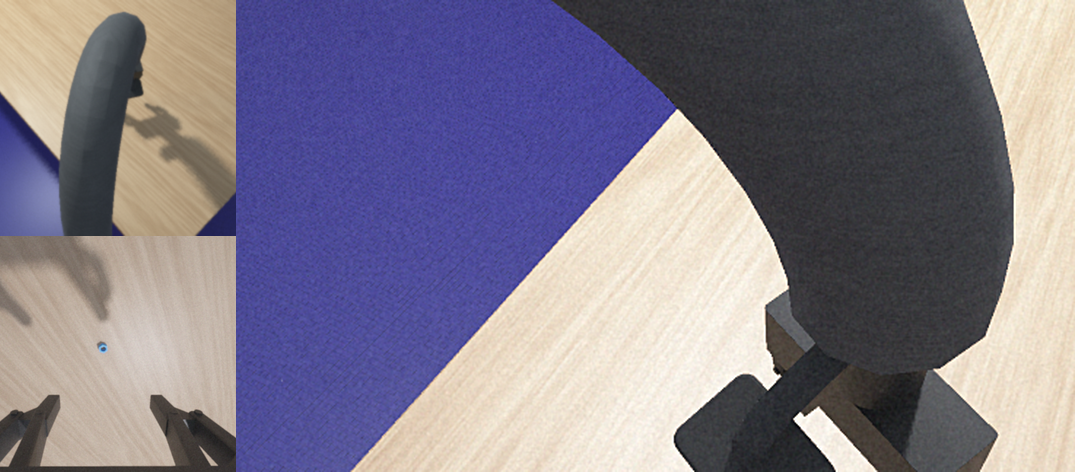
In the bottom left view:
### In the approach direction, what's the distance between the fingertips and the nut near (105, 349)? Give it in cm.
7.2 centimeters

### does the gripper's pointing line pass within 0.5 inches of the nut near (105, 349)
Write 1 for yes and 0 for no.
0

